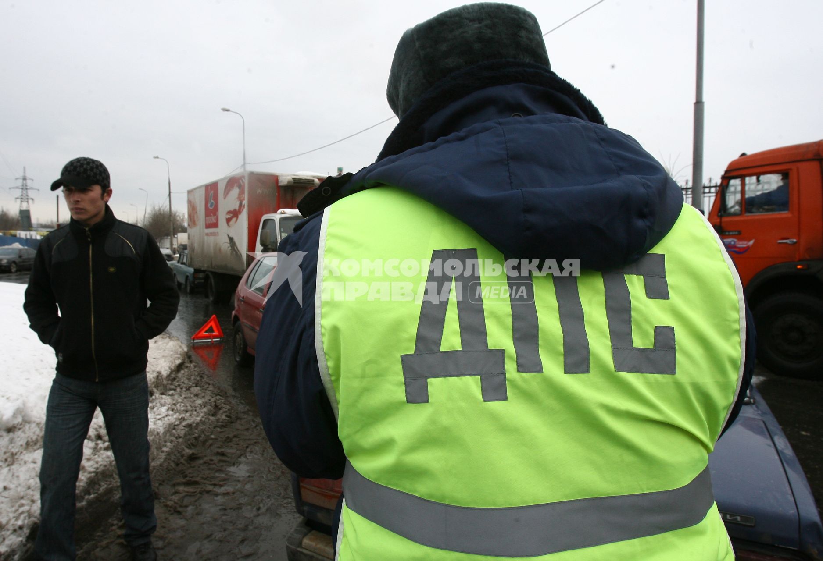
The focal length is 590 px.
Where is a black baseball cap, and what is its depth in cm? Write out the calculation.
Position in the image: (83, 174)
Endpoints: (52, 183), (108, 172)
Size in the image = sqrt((108 - 52)**2 + (183 - 172)**2) = 57 px
Real size ~ 20.7 cm
Depth = focal length * real size / size in the image = 590 * 20.7 / 57 = 214.3 cm
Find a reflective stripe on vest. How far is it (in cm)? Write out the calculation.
Position in the image: (527, 520)
Endpoints: (350, 507), (705, 514)
Size in the image = sqrt((705 - 350)**2 + (514 - 507)**2) = 355 px
Real size ~ 50.6 cm
Depth = focal length * real size / size in the image = 590 * 50.6 / 355 = 84.1 cm
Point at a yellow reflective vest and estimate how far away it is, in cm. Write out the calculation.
Position in the image: (523, 391)
Endpoints: (315, 341), (717, 437)
Size in the image = sqrt((717 - 315)**2 + (437 - 341)**2) = 413 px
Real size ~ 61.2 cm
Depth = focal length * real size / size in the image = 590 * 61.2 / 413 = 87.4 cm
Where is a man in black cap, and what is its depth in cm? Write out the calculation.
Position in the image: (95, 351)
Endpoints: (73, 559), (95, 160)
Size in the image = sqrt((95 - 73)**2 + (559 - 160)**2) = 400 px
Real size ~ 146.5 cm
Depth = focal length * real size / size in the image = 590 * 146.5 / 400 = 216.1 cm
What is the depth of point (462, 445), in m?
0.832
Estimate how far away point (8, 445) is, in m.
2.461
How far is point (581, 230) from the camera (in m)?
0.847
